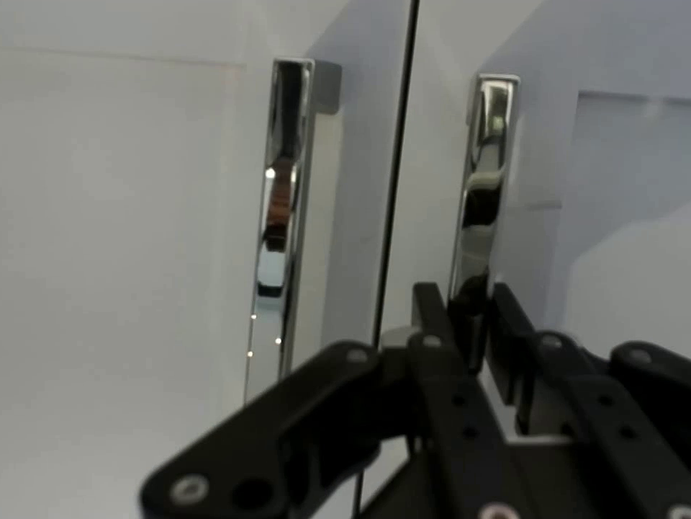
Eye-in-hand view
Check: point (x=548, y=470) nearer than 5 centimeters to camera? No.
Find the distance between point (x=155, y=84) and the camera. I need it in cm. The z-distance from the camera to point (x=155, y=84) is 20.6 centimeters.
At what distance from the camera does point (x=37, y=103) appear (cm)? Point (x=37, y=103) has a depth from the camera of 21.7 centimeters.
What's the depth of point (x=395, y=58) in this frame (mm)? In this image, the depth of point (x=395, y=58) is roughly 181 millimeters.
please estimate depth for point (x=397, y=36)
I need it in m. Along the camera's viewing axis, point (x=397, y=36) is 0.181 meters out.
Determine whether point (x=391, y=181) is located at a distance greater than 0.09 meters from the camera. Yes.
